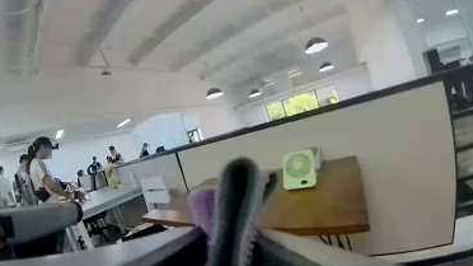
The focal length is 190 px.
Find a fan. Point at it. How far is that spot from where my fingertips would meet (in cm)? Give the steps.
Where the fingertips would meet: at (216, 221), depth ≈ 10.7 cm
Fan: at (298, 169), depth ≈ 74.9 cm
Forward = object depth − fingertip depth = 74.9 − 10.7 = 64.2 cm
Right of the fingertips ≈ 29.3 cm
Down from the fingertips ≈ 10.3 cm
Straight-line distance = √(forward² + right² + down²) = √(64.2² + 29.3² + 10.3²) = 71.3 cm
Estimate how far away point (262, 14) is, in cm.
421.5
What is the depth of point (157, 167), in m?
1.731
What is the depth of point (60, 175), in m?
4.102
